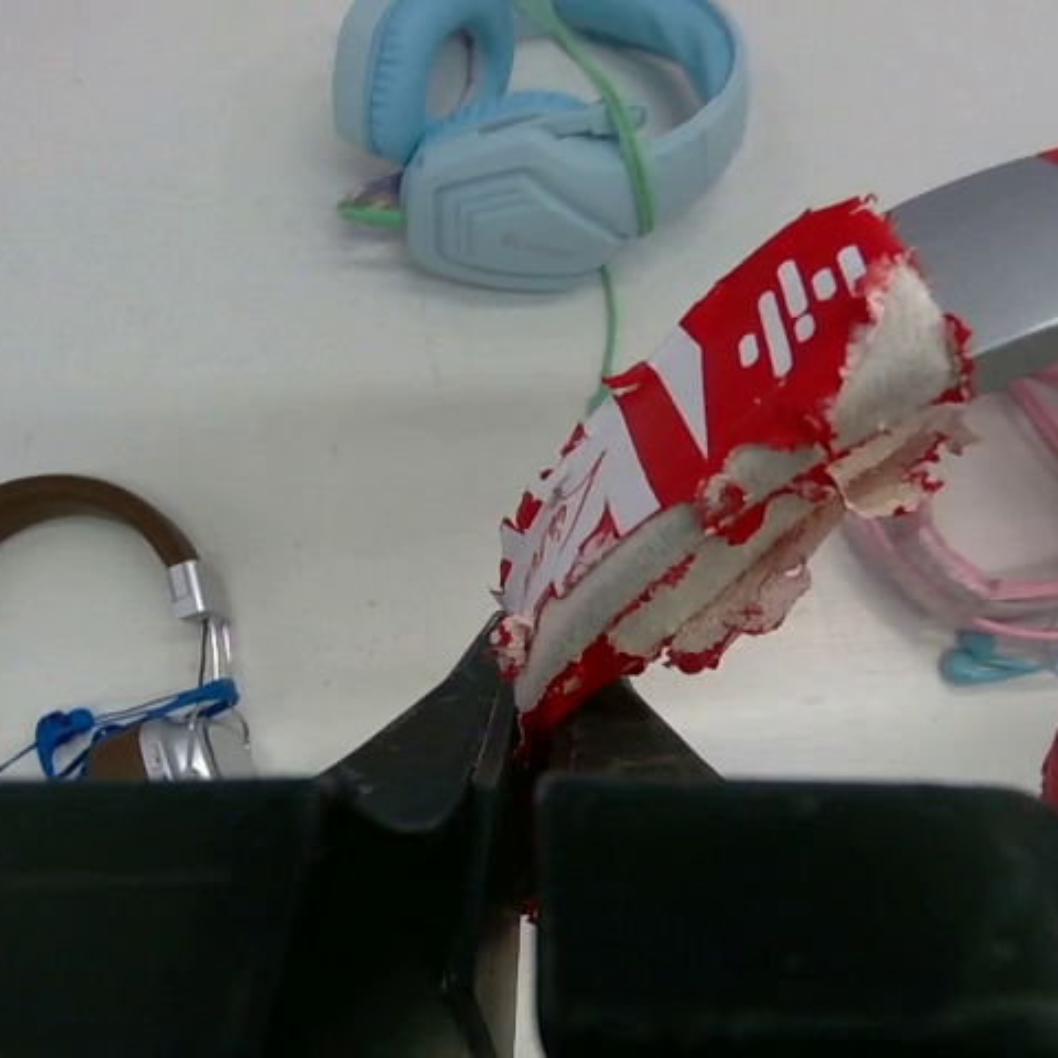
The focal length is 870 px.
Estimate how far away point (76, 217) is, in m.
0.46
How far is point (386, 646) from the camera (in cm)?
41.9
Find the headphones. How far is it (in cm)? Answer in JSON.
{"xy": [521, 197], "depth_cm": 39.6}
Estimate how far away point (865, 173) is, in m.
0.49
